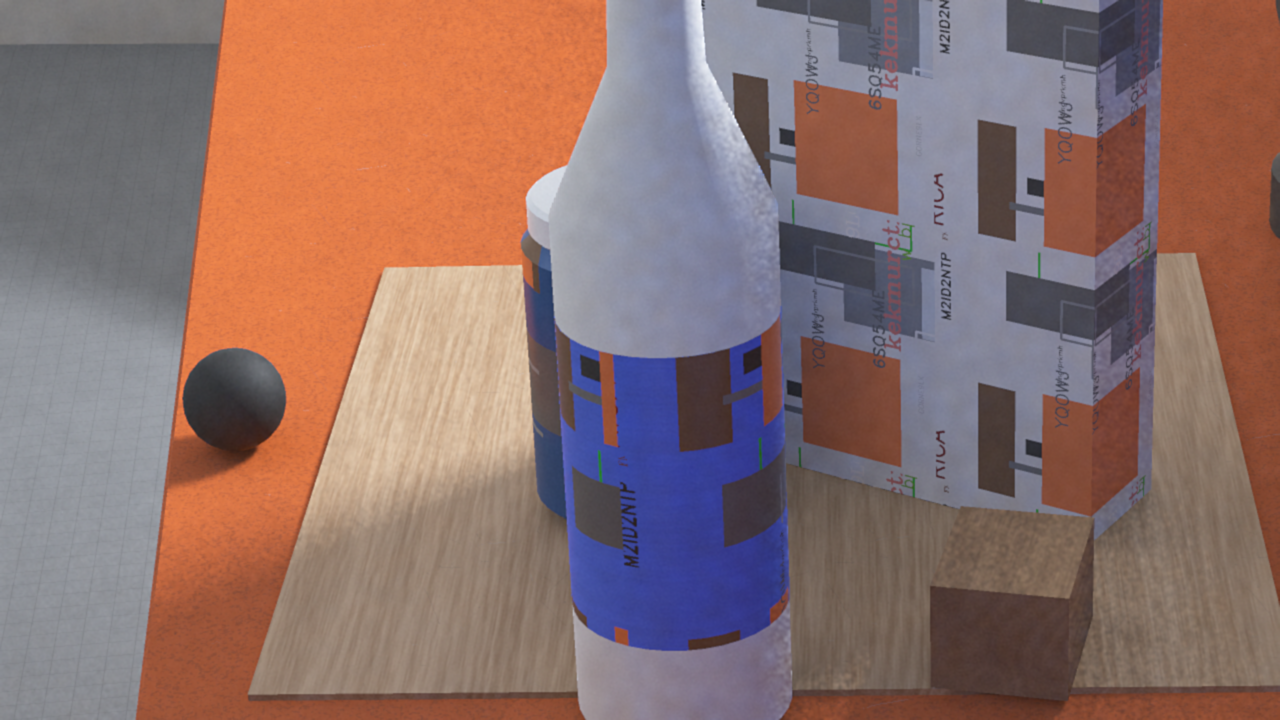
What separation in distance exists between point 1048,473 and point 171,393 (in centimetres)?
190.7

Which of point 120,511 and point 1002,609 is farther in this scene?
point 120,511

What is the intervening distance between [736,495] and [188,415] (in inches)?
13.15

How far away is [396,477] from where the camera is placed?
1.318 metres

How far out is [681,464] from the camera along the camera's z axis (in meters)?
1.074

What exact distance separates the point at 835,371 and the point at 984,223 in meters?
0.101

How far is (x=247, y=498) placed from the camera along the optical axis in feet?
4.308

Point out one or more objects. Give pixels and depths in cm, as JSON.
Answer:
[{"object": "block", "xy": [1012, 603], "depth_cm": 112.9}]

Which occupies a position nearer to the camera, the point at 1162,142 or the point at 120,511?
the point at 1162,142

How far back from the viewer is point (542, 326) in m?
1.237

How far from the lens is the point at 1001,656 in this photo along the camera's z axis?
113.9cm

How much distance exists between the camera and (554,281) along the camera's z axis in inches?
42.42

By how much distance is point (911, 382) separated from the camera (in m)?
1.260

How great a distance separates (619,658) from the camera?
1.113m

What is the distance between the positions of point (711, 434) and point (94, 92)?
2.827m

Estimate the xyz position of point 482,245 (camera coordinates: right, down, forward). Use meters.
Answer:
(-0.074, -0.054, 1.537)

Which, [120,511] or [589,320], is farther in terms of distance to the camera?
[120,511]

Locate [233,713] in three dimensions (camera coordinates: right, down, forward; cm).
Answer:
(-14.5, 12.6, 116.3)
